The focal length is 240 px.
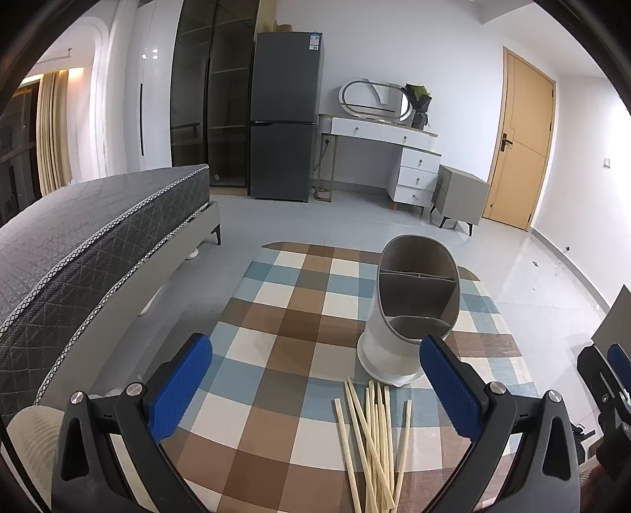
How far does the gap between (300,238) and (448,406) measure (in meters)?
1.361

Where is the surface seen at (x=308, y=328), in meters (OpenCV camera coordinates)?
(-0.011, 0.097, 0.393)

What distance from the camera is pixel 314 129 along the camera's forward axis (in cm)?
158.1

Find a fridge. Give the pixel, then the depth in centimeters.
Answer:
(284, 118), 152.8 centimeters

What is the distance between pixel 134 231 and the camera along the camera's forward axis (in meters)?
0.604

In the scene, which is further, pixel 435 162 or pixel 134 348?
pixel 435 162

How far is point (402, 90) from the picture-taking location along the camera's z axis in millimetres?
1660

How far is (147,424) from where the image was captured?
0.049 m

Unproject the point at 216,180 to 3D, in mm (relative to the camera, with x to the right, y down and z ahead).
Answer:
(-879, -787, 1944)

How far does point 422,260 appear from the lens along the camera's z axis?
0.993 ft

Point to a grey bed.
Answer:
(91, 245)

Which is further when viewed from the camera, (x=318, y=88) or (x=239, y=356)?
(x=318, y=88)

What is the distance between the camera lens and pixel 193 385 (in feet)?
0.266

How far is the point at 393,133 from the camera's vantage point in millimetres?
1577

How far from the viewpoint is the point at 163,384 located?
0.209 feet

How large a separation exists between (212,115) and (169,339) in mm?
1790

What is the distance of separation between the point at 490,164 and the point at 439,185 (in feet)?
3.129

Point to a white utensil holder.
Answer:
(410, 312)

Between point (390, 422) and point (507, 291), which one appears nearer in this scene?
point (390, 422)

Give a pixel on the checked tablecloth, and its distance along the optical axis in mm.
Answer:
(292,316), 413 mm

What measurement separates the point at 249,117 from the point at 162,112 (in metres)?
0.958
